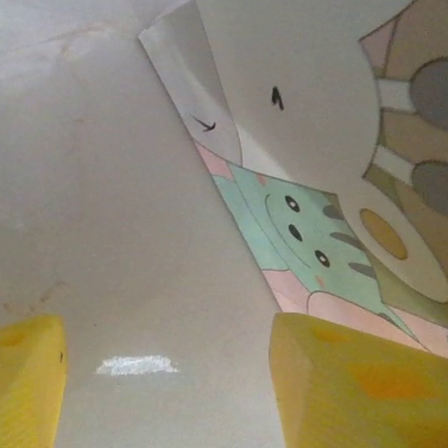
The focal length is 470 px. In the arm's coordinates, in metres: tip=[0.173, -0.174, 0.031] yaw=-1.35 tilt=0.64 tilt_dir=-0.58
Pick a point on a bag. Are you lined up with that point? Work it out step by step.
Bag: pixel (348, 176)
Going straight down, the gripper lands at: (127, 307)
Gap right in the image: about 0.019 m
Gap up in the image: about 0.033 m
Image right, in the arm's axes = (cos(yaw), sin(yaw)) = (cos(-1.35), sin(-1.35)) = (0.219, -0.976)
Image up, in the arm's axes = (-sin(yaw), cos(yaw)) = (0.976, 0.219)
Move = gap right * image right + gap up * image up = 0.019 * (0.219, -0.976) + 0.033 * (0.976, 0.219) = (0.036, -0.011) m
New position = tip + move = (0.173, -0.174) + (0.036, -0.011) = (0.209, -0.185) m
Length of the move = sqrt(0.036^2 + (-0.011)^2) = 0.038 m
Lined up (within 0.02 m)? 0.038 >= 0.02, so no
